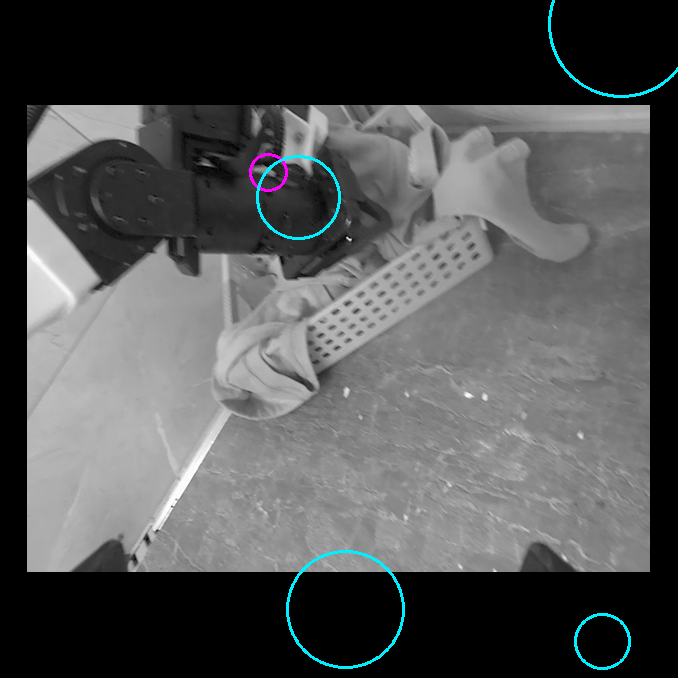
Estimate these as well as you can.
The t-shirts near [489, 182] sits 30 cm from the gripper's fingertips.
